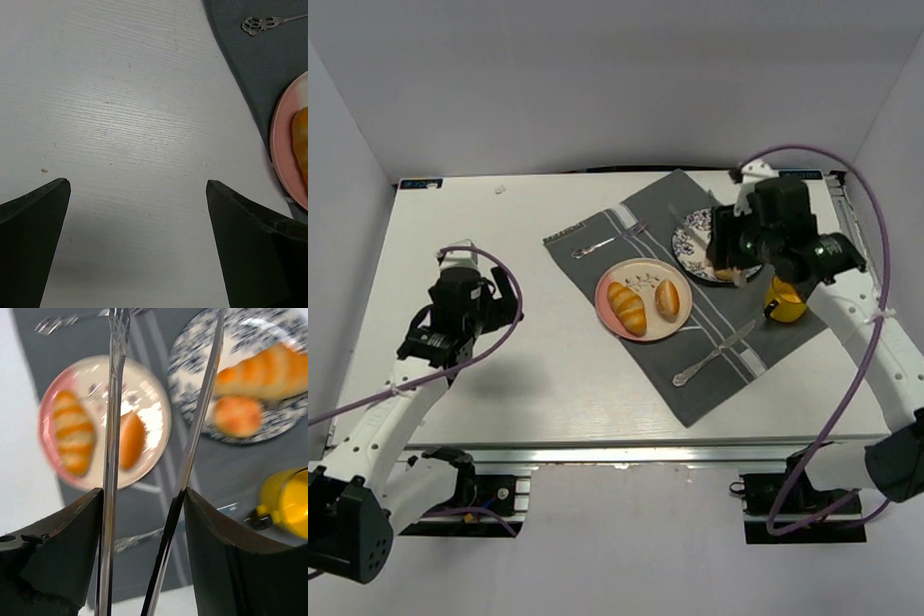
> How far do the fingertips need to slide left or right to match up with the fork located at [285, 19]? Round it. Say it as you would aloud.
Right: nineteen centimetres.
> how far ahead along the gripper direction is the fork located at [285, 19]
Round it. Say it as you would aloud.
Twenty-eight centimetres.
